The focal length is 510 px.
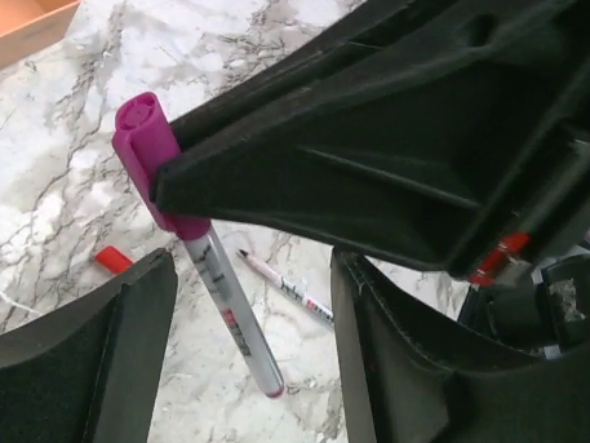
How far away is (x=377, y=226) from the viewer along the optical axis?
0.455ft

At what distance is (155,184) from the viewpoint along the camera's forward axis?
0.387ft

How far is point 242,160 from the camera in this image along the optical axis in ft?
0.385

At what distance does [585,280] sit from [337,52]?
0.427 meters

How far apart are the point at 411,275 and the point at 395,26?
0.406m

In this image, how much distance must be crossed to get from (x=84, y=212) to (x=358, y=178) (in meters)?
0.245

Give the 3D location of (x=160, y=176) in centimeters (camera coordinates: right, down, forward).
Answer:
(-3.1, -1.1, 11.6)

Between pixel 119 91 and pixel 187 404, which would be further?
pixel 119 91

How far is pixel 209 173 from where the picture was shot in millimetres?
118

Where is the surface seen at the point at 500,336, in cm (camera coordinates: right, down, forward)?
(21.0, 11.7, 53.0)

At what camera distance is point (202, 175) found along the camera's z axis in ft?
0.385

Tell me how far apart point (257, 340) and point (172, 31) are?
32.0 cm

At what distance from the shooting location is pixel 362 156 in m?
0.123

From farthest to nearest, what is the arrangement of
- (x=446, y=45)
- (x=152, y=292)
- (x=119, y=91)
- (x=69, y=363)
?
(x=119, y=91) → (x=152, y=292) → (x=446, y=45) → (x=69, y=363)

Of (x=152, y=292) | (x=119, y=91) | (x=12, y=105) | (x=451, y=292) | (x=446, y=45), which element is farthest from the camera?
(x=451, y=292)

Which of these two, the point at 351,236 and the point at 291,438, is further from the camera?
the point at 291,438

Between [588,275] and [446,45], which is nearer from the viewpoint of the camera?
[446,45]

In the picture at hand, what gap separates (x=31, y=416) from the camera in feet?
0.210

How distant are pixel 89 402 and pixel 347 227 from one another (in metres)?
0.076

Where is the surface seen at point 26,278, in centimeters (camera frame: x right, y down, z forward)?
(-15.6, 3.3, 28.9)

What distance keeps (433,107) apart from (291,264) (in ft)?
0.994

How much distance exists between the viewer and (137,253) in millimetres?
336

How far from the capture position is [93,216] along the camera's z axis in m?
0.324
